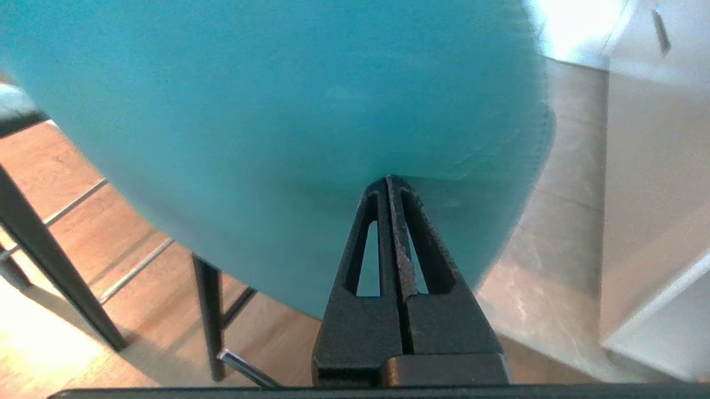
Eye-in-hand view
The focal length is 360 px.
I want the one farther from the camera, the point at x=156, y=299 or the point at x=668, y=265. It would be the point at x=156, y=299.
I'm wondering how far the point at x=156, y=299 is from the point at x=72, y=183. Roughly 60.4 centimetres.
I need the actual distance from the point at x=583, y=162 to the point at x=664, y=206, not the on-screen one. The distance is about 66.0 centimetres.
Checking: how far is the point at x=72, y=183 from my camera right now? Roughly 115.1 centimetres from the viewpoint.
What's the camera depth reading for the point at x=583, y=162? 128.3 centimetres.
